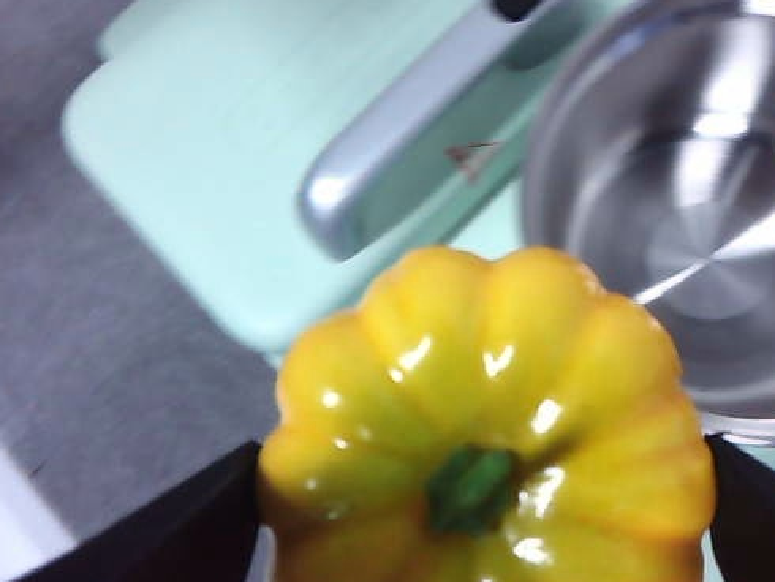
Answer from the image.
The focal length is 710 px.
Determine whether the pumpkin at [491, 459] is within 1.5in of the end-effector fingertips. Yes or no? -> yes
